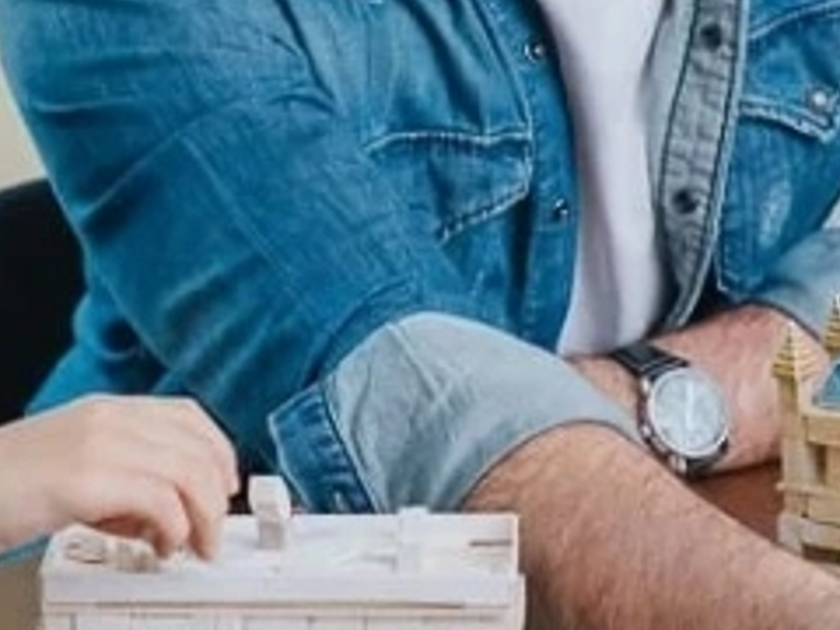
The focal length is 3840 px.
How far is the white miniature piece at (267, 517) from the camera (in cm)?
136.3
